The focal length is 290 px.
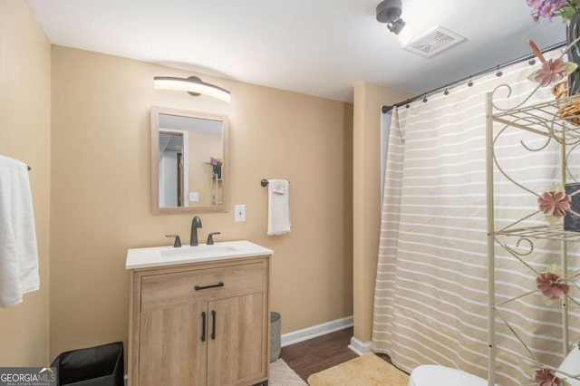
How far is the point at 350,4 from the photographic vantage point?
140cm

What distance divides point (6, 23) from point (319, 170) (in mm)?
2126

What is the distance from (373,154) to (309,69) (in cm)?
85

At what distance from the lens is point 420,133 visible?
2.11 m

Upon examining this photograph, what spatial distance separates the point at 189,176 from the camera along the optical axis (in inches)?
82.8

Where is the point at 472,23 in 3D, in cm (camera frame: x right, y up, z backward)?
(98, 91, -154)

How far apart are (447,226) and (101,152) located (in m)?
2.31

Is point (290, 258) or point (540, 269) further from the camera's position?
point (290, 258)

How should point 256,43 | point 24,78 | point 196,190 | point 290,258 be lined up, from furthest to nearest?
1. point 290,258
2. point 196,190
3. point 256,43
4. point 24,78

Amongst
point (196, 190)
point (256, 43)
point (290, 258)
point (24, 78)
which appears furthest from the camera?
point (290, 258)

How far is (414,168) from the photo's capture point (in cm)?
213

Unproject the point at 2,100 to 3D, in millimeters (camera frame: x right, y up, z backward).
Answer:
(-1144, 369, -1147)

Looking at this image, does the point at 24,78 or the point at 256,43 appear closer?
the point at 24,78

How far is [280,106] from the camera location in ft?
8.15

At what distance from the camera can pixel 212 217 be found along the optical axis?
2.19m

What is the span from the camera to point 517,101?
5.09 feet

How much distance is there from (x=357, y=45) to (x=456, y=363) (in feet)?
6.74

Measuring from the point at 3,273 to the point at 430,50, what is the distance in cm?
231

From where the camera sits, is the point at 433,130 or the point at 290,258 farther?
the point at 290,258

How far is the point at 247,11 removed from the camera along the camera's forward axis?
1.46m

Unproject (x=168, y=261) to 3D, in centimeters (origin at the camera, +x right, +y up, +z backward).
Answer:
(-67, -38, -159)

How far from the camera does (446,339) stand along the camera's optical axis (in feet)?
6.09

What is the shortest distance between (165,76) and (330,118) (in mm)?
1447
